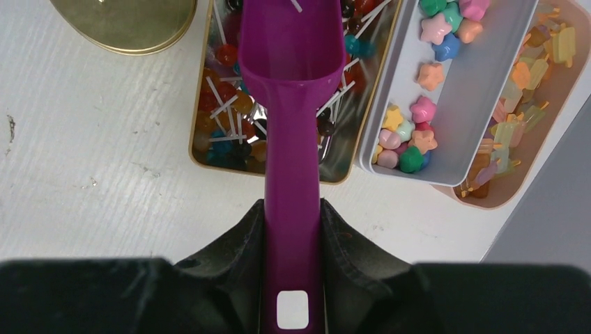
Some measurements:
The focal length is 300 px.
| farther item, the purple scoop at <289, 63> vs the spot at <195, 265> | The purple scoop at <289, 63>. |
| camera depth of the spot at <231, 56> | 20 cm. |
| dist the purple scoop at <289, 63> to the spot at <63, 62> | 14 cm. |
